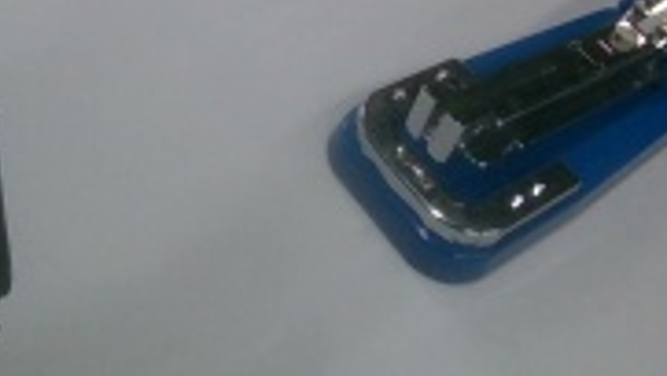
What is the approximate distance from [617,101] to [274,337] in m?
0.127

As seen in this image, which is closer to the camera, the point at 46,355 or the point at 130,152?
the point at 46,355

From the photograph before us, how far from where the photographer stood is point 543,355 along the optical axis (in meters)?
0.209

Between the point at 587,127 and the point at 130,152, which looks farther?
the point at 587,127

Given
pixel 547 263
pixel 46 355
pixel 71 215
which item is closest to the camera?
pixel 46 355

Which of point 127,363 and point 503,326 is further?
point 503,326

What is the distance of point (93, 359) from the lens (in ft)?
0.592

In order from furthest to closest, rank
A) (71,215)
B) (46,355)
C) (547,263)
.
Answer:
1. (547,263)
2. (71,215)
3. (46,355)

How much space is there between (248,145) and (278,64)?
3.4 centimetres

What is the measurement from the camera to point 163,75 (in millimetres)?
233

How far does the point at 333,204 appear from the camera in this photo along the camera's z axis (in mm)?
220

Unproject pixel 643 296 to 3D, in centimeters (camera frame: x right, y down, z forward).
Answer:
(8.4, 2.9, 22.7)

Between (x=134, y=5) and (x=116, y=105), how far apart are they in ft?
0.139

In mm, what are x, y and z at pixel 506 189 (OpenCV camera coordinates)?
(45, 0, 216)

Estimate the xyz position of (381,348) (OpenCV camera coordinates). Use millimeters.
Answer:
(11, 38, 199)

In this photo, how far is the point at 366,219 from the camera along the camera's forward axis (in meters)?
0.220

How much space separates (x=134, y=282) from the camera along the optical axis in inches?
7.60

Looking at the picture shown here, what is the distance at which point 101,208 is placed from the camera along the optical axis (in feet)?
0.664

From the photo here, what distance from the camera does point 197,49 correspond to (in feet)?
0.792

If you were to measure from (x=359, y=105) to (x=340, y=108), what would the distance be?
0.018 metres

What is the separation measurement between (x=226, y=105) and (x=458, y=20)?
0.095 metres

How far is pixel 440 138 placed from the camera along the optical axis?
0.646 feet

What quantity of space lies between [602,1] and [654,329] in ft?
0.452
